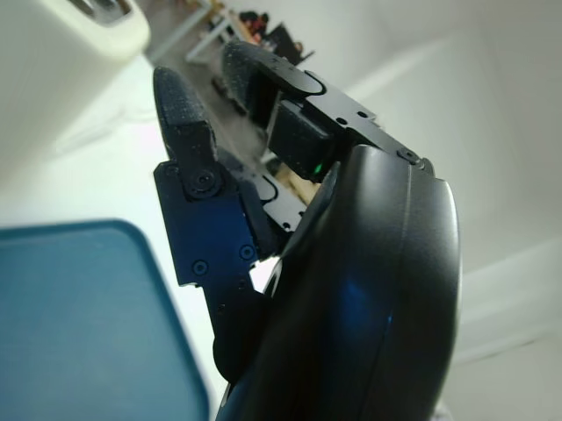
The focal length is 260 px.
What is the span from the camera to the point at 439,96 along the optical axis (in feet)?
10.151

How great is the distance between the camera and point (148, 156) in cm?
37.7

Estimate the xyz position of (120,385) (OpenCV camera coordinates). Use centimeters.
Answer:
(-12.0, 14.2, 20.7)

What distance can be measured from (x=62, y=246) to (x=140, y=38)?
174mm

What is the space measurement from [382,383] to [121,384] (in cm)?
23.9

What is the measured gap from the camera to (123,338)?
22.6 centimetres

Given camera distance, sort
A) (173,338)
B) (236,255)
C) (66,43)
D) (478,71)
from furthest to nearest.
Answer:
(478,71), (173,338), (66,43), (236,255)

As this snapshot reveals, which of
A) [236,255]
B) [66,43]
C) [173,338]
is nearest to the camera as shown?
[236,255]

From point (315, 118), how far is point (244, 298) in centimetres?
6.2

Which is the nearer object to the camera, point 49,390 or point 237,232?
point 237,232

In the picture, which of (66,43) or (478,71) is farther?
(478,71)

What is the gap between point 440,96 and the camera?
3092 mm

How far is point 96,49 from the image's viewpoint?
0.430 ft

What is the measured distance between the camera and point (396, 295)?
5.2cm

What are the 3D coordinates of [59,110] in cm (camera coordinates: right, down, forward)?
(-12.6, -5.7, 15.5)

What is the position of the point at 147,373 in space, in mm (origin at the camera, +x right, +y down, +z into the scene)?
(-109, 148, 232)

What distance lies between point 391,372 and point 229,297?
0.041 meters

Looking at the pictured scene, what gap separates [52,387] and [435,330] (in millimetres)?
232

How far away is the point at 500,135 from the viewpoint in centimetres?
297.5

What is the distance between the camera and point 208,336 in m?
0.318

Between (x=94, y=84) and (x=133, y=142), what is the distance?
0.755ft

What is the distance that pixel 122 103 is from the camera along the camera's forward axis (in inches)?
15.06

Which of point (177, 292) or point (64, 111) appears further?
point (177, 292)
